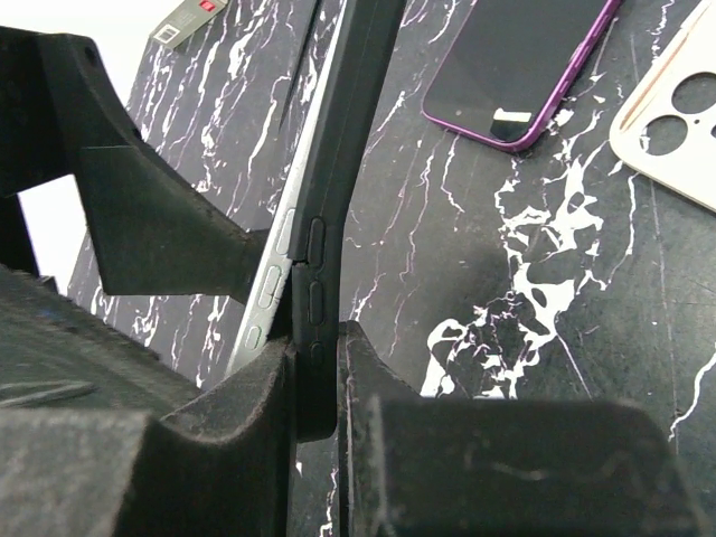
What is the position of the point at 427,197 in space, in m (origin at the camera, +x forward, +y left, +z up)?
(0.260, -0.037, 0.038)

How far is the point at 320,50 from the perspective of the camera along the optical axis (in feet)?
1.16

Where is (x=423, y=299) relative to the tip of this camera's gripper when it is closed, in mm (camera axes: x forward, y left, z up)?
(101, -45, 3)

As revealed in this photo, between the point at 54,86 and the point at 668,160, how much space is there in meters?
0.23

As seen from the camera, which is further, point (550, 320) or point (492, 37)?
point (492, 37)

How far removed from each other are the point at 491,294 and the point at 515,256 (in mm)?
20

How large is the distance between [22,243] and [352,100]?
0.473 feet

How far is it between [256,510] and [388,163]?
9.42 inches

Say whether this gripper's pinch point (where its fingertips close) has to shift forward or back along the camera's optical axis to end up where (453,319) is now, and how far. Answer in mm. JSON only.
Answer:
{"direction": "forward", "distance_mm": 86}

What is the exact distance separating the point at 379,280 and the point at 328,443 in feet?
0.32

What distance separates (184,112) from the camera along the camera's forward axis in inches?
19.45

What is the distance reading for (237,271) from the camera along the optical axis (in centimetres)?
19.4

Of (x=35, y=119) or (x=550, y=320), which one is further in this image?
(x=550, y=320)

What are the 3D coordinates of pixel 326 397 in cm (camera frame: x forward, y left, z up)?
(11.8, 0.8, -3.2)

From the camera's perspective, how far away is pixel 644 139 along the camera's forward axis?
191mm

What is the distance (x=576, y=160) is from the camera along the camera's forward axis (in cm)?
21.1

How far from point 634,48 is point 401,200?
0.13 meters

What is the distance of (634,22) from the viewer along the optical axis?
0.677 ft

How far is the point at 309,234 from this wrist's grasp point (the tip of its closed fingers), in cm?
4.8

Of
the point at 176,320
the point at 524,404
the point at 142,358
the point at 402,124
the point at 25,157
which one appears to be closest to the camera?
the point at 524,404

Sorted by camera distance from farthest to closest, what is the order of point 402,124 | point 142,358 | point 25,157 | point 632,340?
point 402,124 → point 632,340 → point 25,157 → point 142,358

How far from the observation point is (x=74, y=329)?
94 millimetres

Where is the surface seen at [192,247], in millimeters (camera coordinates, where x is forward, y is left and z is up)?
(190, 65, 8)

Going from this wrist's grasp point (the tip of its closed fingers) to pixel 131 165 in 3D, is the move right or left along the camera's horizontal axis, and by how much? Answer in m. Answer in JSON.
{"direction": "left", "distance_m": 0.072}

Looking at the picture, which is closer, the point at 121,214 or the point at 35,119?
the point at 35,119

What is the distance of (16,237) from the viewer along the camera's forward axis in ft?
0.56

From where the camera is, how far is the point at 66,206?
0.63m
